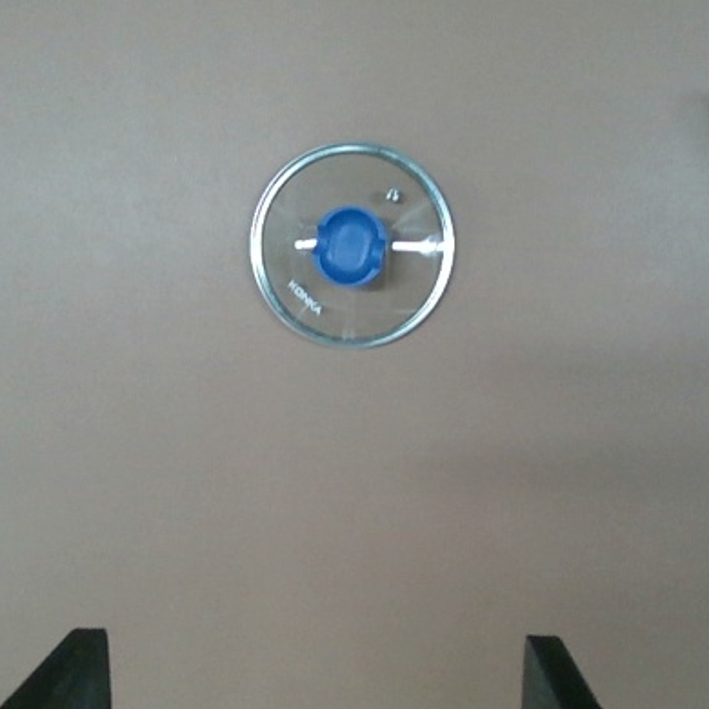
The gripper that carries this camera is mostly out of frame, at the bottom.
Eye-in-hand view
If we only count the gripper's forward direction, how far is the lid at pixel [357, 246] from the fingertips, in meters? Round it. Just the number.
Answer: 0.40
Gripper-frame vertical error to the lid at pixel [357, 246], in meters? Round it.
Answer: up: 0.16
